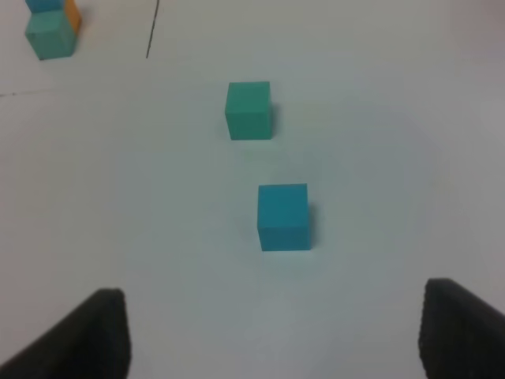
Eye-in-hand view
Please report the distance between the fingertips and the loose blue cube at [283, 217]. About 23.1 cm
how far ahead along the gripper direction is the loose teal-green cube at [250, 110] About 32.0 cm
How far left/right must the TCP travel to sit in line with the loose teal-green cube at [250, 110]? Left: 0.4 cm
